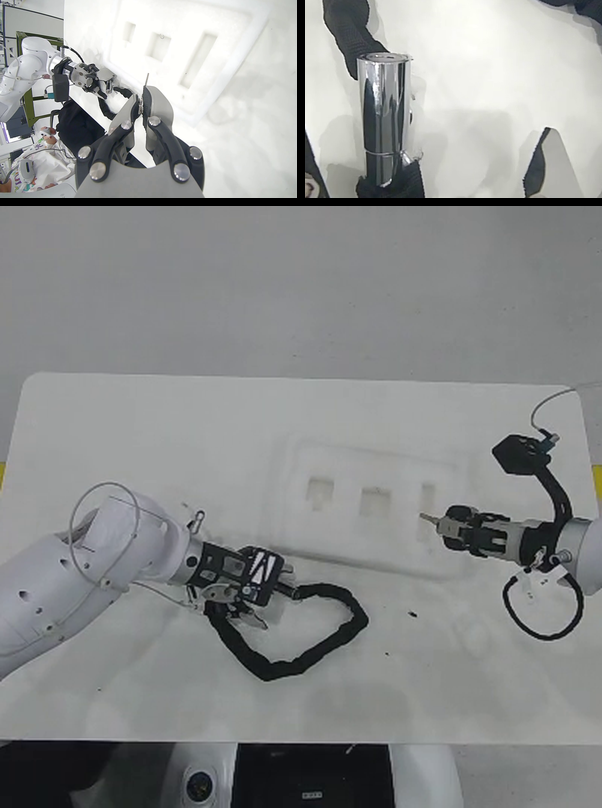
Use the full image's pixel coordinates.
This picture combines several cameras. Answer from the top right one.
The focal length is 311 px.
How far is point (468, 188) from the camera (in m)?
0.140
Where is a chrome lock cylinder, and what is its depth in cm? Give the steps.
Location: (385, 114)
Endpoints: (362, 119), (410, 119)
Size in the image = 410 − 362 = 48 px
Real size ≈ 1.8 cm
Depth = focal length × real size / size in the image = 311 × 1.8 / 48 = 11.7 cm
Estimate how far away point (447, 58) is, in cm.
15.3
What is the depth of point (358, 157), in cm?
14.6
